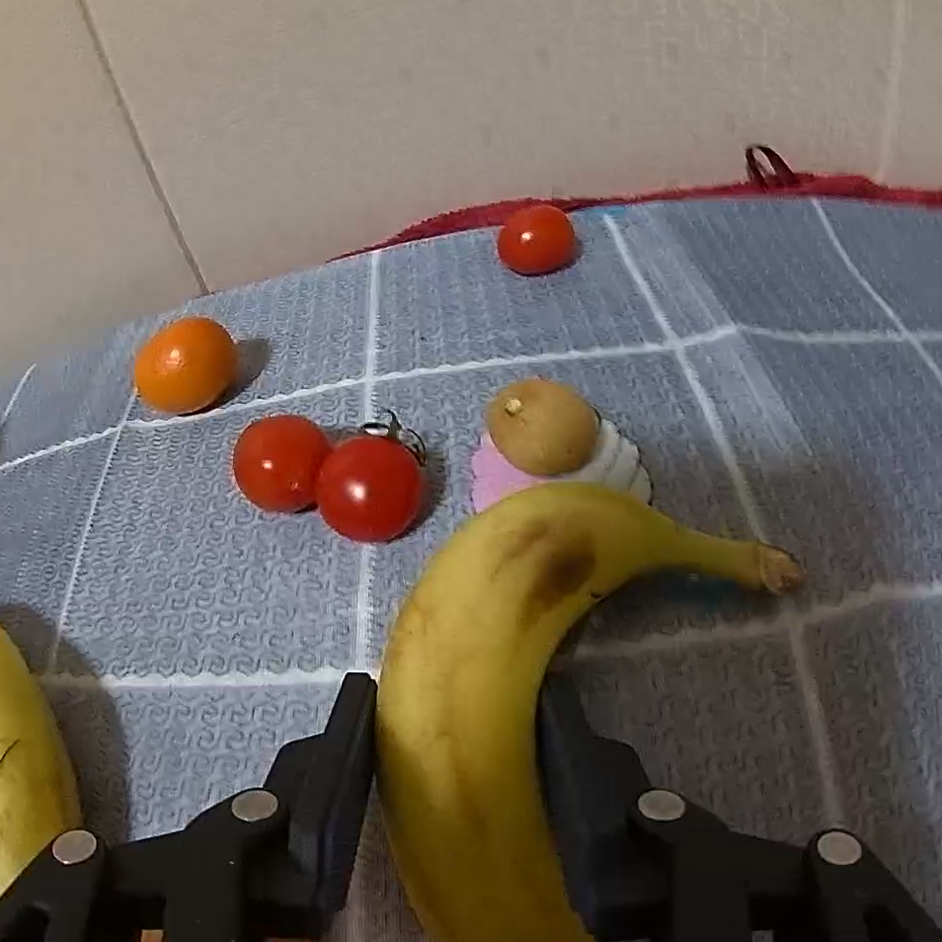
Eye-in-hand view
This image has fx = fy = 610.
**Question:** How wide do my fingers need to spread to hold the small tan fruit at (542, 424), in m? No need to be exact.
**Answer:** 0.03 meters.

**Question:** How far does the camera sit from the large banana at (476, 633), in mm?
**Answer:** 112 millimeters.

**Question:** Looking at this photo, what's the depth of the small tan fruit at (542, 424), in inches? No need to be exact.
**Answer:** 6 inches.

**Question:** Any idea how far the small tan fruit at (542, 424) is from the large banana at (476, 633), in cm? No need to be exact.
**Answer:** 6 centimeters.

